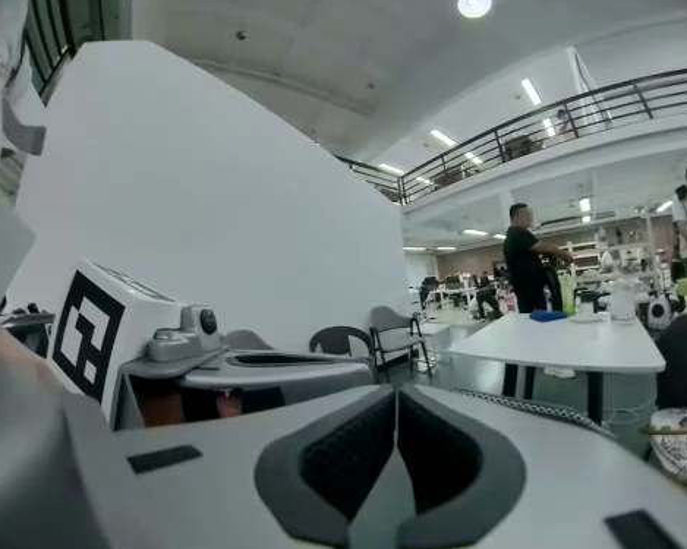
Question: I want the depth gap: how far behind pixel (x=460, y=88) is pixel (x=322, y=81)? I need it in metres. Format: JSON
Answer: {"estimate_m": 1.17}

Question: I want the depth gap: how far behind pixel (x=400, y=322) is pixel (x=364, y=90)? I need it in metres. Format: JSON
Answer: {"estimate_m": 2.45}

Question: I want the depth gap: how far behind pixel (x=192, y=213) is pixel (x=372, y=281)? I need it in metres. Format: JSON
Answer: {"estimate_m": 0.86}

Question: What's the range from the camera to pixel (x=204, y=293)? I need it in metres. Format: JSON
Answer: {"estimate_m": 1.56}

